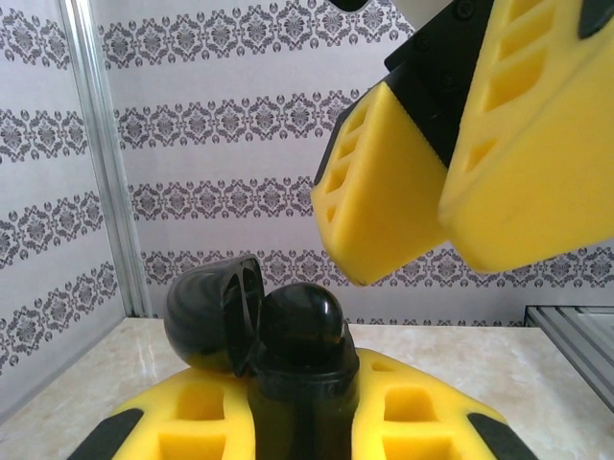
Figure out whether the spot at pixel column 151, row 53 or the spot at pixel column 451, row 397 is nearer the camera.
spot at pixel column 451, row 397
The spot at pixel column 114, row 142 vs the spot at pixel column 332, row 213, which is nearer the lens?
spot at pixel column 332, row 213
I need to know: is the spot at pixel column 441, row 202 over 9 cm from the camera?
no
